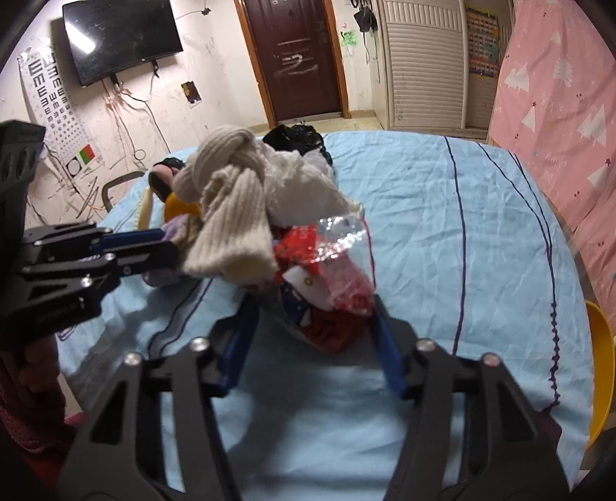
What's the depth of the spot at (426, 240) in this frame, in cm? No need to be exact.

15 centimetres

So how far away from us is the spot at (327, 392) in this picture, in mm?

94 millimetres

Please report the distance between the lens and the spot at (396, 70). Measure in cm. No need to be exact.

138 centimetres

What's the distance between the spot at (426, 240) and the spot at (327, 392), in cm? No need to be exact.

11 centimetres

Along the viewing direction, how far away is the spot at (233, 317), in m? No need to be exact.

0.09 metres

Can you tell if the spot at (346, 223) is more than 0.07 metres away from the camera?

yes

